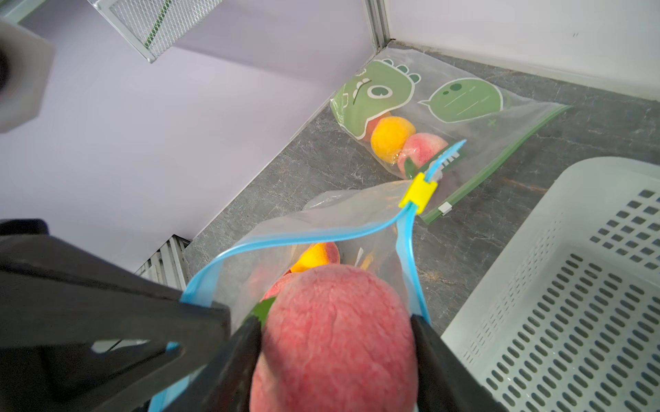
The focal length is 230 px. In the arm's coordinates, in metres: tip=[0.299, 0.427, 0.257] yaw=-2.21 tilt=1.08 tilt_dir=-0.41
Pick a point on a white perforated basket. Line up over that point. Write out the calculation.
White perforated basket: at (553, 332)
Going straight down, the gripper lands at: (333, 331)
Error right in the image: about 0.149 m
Error up in the image: about 0.015 m
Image right, in the arm's axes = (cos(yaw), sin(yaw)) = (cos(-2.21), sin(-2.21)) = (-0.597, -0.803)
Image up, in the arm's axes = (-sin(yaw), cos(yaw)) = (0.803, -0.597)
Move = error right * image right + error up * image up = 0.149 * (-0.597, -0.803) + 0.015 * (0.803, -0.597) = (-0.077, -0.129) m
Target = tip + move = (0.299, 0.427) + (-0.077, -0.129) = (0.222, 0.298) m
Length of the move = sqrt((-0.077)^2 + (-0.129)^2) = 0.150 m
Lined up to begin with (within 0.02 m)? 0.150 >= 0.02, so no
